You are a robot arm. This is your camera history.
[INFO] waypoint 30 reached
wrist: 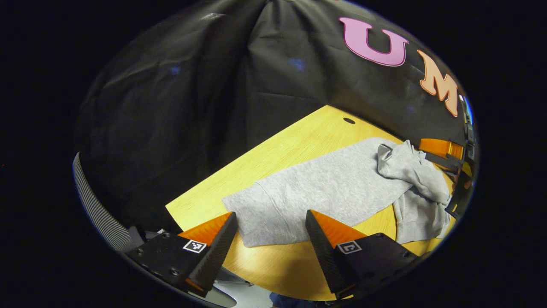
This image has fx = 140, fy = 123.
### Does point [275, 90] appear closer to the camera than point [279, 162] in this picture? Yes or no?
No.

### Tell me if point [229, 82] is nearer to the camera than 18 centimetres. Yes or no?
No.

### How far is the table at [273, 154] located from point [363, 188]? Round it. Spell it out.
Nineteen centimetres.

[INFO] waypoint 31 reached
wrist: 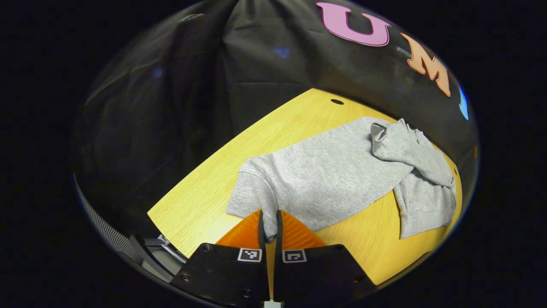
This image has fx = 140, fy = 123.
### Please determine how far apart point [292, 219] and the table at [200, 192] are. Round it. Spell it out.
Twelve centimetres.

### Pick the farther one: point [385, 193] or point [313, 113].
Point [313, 113].

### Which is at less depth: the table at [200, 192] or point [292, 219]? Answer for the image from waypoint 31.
Point [292, 219].

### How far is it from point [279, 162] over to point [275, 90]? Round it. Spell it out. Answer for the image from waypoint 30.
Forty-seven centimetres.

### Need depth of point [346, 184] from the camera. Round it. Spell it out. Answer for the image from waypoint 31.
Seventeen centimetres.

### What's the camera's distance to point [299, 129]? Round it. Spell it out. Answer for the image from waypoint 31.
Twenty-eight centimetres.

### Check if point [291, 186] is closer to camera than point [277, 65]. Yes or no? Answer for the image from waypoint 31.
Yes.

